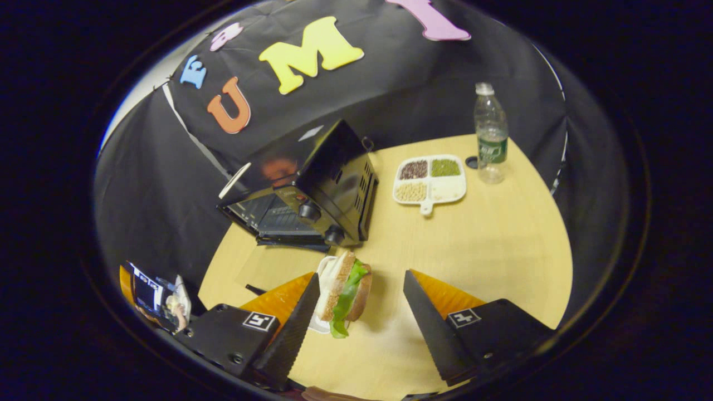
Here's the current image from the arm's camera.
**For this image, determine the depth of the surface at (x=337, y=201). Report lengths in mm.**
284 millimetres.

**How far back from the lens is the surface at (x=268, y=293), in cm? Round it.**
10 centimetres.

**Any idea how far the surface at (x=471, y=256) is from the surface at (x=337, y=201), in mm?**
235 millimetres.

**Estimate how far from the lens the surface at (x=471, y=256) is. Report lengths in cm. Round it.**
23 centimetres.

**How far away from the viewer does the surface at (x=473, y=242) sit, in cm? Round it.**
24 centimetres.

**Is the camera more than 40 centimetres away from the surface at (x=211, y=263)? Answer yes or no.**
Yes.

